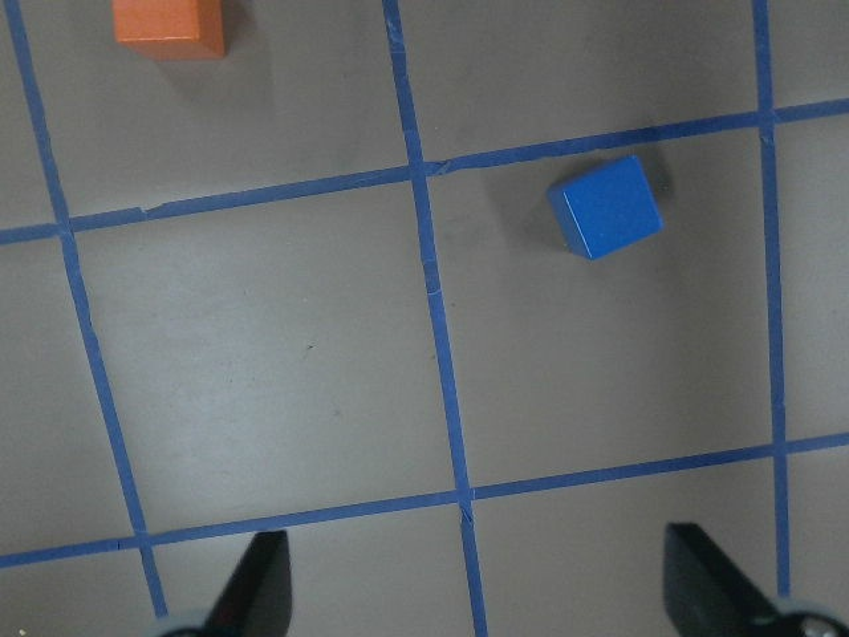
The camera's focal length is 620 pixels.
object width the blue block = 58 mm
